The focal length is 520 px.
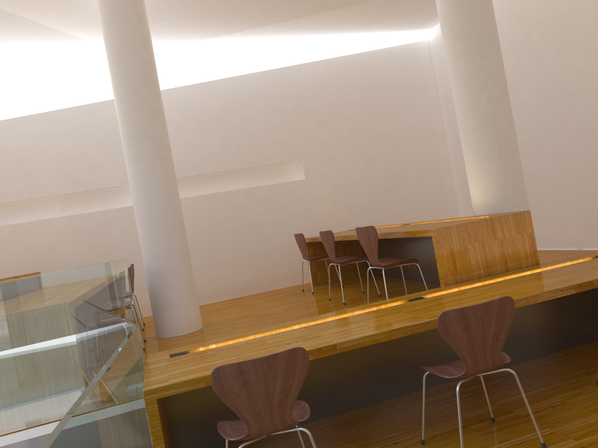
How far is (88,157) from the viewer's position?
6.29 meters

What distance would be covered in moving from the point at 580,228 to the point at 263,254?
3700mm

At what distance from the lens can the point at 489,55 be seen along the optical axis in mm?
4063

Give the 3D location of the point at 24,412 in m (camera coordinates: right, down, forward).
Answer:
(-1.41, 0.97, 2.66)

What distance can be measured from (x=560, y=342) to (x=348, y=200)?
12.9ft

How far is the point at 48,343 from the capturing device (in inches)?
107

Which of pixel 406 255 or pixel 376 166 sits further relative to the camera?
pixel 376 166

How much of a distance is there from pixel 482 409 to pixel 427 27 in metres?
5.96

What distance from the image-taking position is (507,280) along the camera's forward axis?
10.4 ft

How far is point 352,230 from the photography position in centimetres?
611

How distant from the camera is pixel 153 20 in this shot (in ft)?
18.4

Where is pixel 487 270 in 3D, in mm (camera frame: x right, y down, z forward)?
(1271, 312, 3485)

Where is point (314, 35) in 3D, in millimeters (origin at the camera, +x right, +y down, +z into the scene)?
(206, -2503, 6884)

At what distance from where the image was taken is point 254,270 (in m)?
6.76

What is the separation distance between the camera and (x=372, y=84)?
7320 millimetres

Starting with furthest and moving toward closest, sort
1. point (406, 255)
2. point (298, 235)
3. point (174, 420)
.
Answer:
point (298, 235) → point (406, 255) → point (174, 420)

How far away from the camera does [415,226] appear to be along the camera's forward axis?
4326 mm

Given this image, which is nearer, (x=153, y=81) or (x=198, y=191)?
(x=153, y=81)

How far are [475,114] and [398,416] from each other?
2.44 metres

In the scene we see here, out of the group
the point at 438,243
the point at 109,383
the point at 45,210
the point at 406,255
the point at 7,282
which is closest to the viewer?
the point at 109,383

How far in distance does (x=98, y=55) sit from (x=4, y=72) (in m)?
1.12

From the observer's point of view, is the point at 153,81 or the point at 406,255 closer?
the point at 153,81

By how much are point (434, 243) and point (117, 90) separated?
10.3ft
